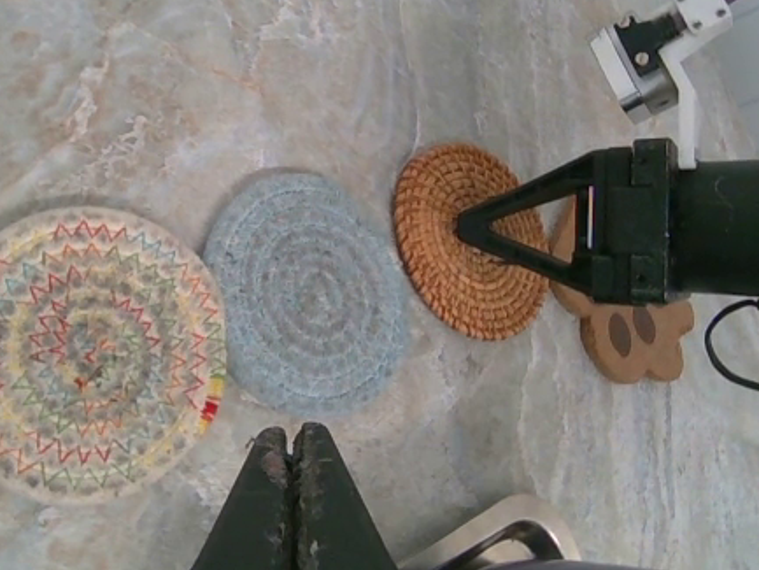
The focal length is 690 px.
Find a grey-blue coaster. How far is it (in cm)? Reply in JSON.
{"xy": [312, 285], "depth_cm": 30.4}
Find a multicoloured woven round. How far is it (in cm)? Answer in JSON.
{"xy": [79, 346], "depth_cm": 24.8}
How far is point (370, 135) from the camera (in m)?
0.354
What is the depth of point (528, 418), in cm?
35.2
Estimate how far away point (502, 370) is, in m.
0.352
